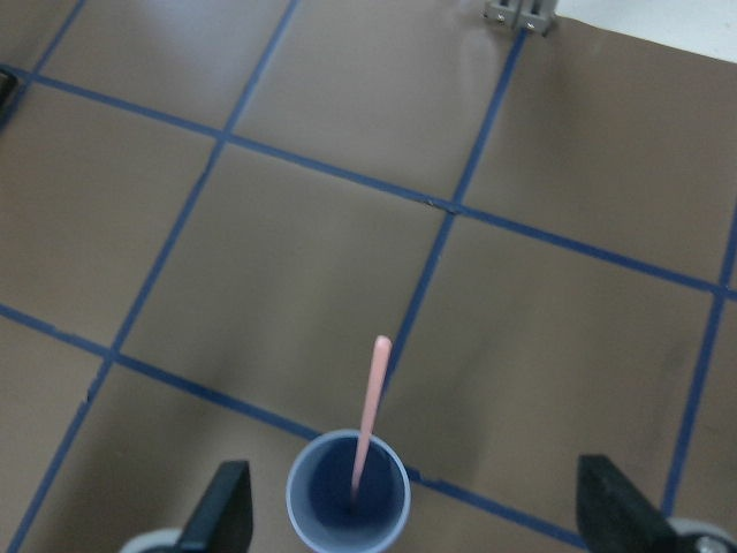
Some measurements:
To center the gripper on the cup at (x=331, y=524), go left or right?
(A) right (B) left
(B) left
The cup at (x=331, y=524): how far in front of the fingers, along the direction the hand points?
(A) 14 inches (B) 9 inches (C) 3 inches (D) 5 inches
(B) 9 inches
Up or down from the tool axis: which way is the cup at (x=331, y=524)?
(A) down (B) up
(A) down
